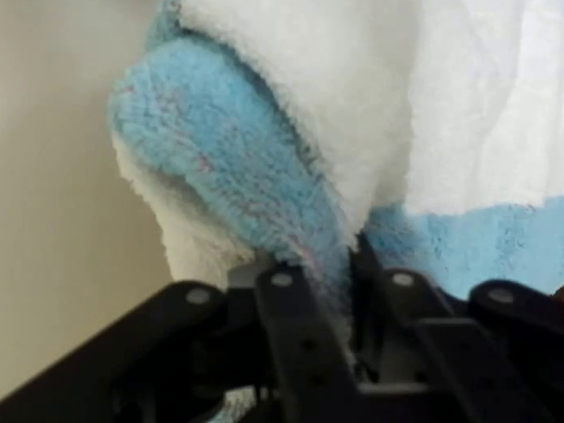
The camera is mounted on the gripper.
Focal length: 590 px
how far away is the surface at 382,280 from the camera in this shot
about 13.5 centimeters
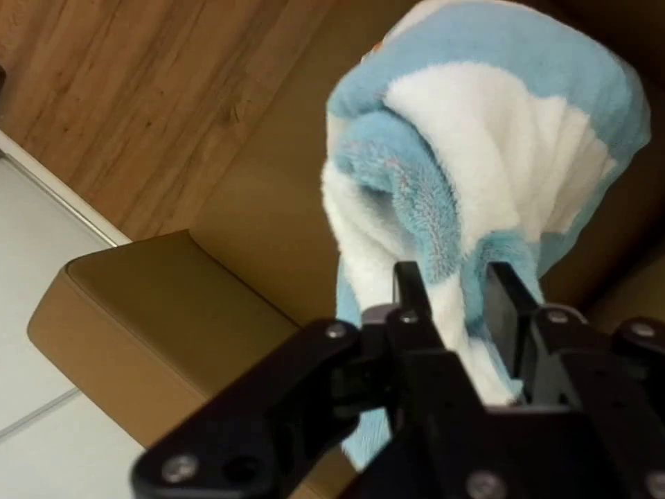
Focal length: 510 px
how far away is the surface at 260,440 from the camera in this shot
about 8.9 centimeters
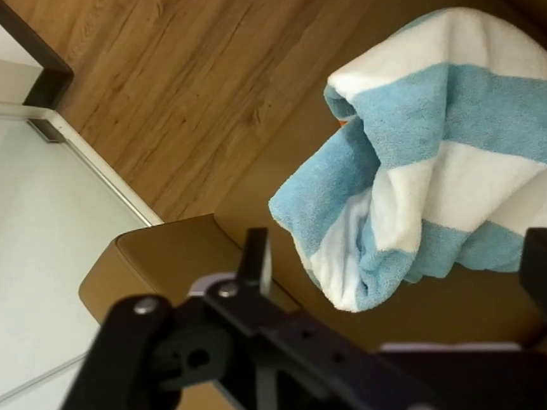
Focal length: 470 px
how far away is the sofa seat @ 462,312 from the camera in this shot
about 66.1 centimeters
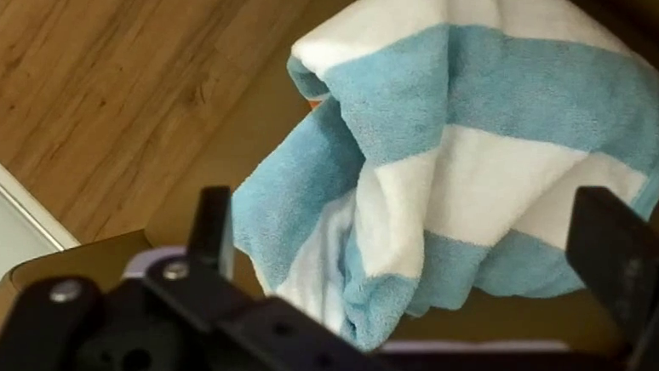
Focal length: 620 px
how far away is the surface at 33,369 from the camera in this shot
about 8.9 centimeters
